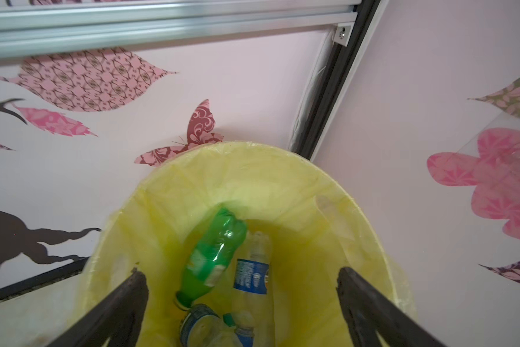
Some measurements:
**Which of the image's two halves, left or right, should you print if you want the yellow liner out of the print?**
left

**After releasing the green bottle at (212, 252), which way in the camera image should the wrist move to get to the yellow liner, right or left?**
right

